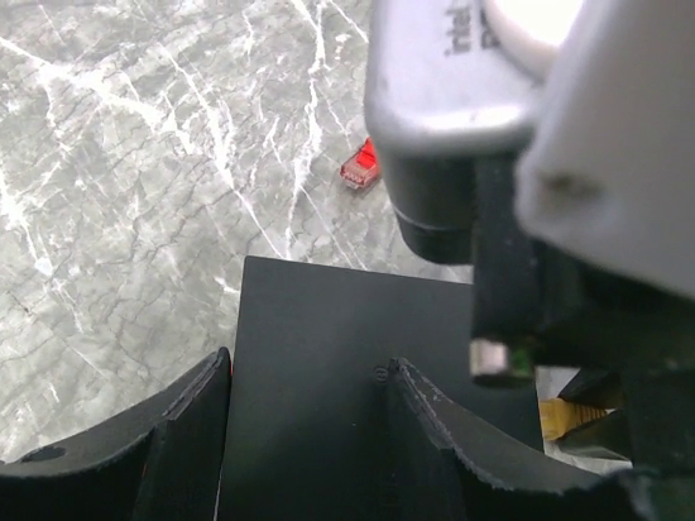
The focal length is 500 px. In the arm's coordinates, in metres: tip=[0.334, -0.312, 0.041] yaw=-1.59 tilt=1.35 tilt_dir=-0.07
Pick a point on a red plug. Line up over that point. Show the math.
Red plug: at (359, 171)
Spot straight below the gripper: (314, 365)
Error right in the picture ≈ 0.018 m
Error up in the picture ≈ 0.092 m
Picture right, in the arm's axes = (cos(yaw), sin(yaw)) = (cos(-1.59), sin(-1.59)) = (-0.019, -1.000)
Picture up, in the arm's axes = (-sin(yaw), cos(yaw)) = (1.000, -0.019)
Move = error right × picture right + error up × picture up = 0.018 × (-0.019, -1.000) + 0.092 × (1.000, -0.019) = (0.092, -0.020) m
Target = tip + move = (0.334, -0.312) + (0.092, -0.020) = (0.426, -0.332) m
Distance to move = √(0.092² + (-0.020)²) = 0.094 m
Lined up already (within 0.02 m)? 0.094 ≥ 0.02, so no
